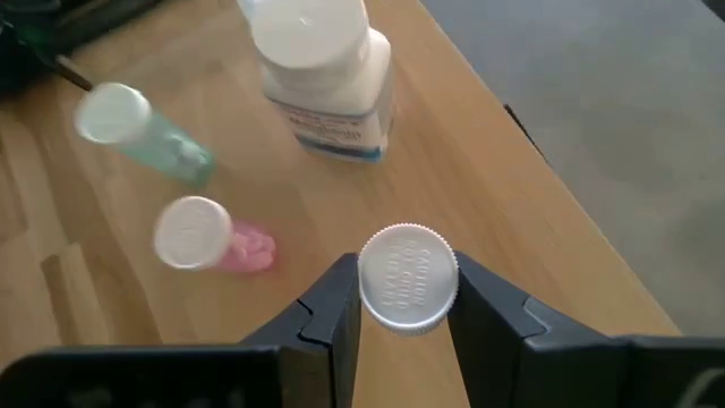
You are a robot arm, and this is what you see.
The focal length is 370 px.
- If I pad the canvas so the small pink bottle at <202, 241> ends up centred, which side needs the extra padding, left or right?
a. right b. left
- b.
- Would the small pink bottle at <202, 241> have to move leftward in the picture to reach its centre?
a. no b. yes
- a.
